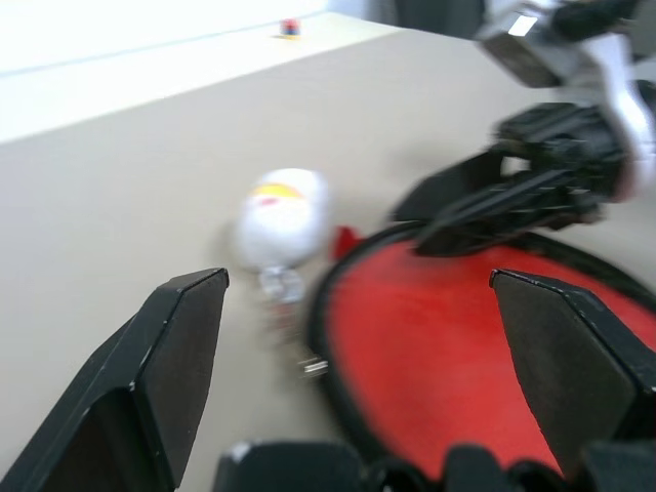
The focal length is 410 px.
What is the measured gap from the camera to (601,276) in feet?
0.711

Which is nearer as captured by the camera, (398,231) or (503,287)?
(503,287)

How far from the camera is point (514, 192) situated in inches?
7.42

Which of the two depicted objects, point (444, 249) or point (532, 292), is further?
point (444, 249)

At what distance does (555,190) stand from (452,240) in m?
0.053

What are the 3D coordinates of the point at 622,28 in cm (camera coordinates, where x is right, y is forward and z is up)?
(13.1, 17.7, 9.9)

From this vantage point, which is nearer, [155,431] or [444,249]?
[155,431]

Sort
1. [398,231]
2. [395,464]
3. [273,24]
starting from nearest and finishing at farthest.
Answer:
[395,464]
[398,231]
[273,24]

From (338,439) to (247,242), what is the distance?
113 millimetres

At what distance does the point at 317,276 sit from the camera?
248 mm

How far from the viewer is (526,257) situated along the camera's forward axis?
0.758 ft

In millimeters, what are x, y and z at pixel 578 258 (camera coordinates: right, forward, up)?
(141, 226, -5)

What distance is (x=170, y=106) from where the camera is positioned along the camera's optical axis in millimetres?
459

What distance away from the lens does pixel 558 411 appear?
0.242ft

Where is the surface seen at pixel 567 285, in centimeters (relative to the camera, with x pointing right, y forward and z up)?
(4.9, 8.2, -0.7)

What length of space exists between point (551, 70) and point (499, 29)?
0.107 feet

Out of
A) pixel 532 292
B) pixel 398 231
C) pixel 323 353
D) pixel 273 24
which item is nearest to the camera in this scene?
pixel 532 292

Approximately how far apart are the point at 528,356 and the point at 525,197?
125 mm

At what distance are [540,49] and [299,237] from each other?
148 millimetres

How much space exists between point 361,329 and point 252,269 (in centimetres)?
8.1

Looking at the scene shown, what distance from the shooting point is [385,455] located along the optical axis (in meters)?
0.148

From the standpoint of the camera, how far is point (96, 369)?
63 millimetres

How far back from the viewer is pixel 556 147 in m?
0.187
